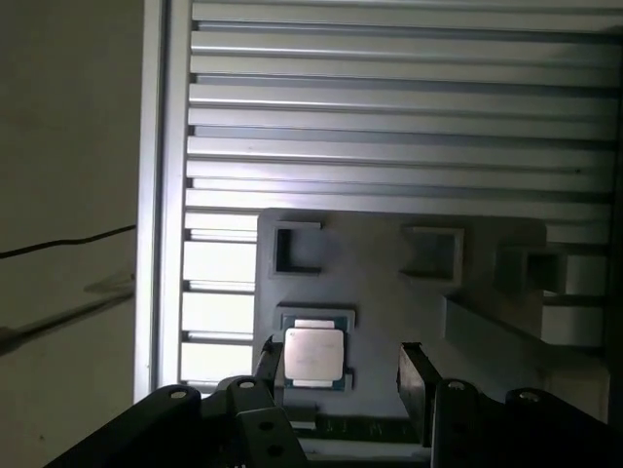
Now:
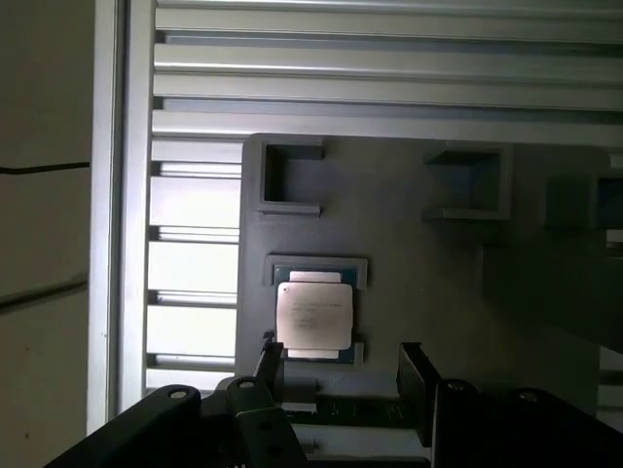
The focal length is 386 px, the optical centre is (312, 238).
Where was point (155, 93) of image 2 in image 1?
[188, 175]
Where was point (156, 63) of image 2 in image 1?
[189, 151]
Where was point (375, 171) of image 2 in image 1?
[362, 239]
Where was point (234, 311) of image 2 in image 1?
[250, 347]
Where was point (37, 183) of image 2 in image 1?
[52, 200]
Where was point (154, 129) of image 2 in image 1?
[187, 204]
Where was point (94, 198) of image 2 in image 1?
[140, 257]
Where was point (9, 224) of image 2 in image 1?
[25, 239]
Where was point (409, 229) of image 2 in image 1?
[388, 285]
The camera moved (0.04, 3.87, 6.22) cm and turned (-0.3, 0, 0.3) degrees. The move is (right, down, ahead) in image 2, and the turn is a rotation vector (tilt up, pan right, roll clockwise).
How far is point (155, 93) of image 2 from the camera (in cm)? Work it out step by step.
In image 1: (188, 175)
Lens distortion: small
Without the rotation = (188, 175) rotated by (0.3, 0, -0.3) degrees = (188, 174)
Disparity in y = 174 - 93 = 81 px
Pixels from centre = 174 - 238 = -64 px
Depth = (focal length · move down - pixels from centre · move ahead) / disparity = (386 · 3.87 - (-64) · 6.22) / 81 = (1493.82 - (-398.08)) / 81 = 1891.9 / 81 = 23.4 cm
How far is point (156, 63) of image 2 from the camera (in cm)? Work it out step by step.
In image 1: (189, 151)
Lens distortion: small
Without the rotation = (189, 151) rotated by (0.3, 0, -0.3) degrees = (188, 150)
Disparity in y = 150 - 63 = 87 px
Pixels from centre = 150 - 238 = -88 px
Depth = (focal length · move down - pixels from centre · move ahead) / disparity = (386 · 3.87 - (-88) · 6.22) / 87 = (1493.82 - (-547.36)) / 87 = 2041.18 / 87 = 23.5 cm
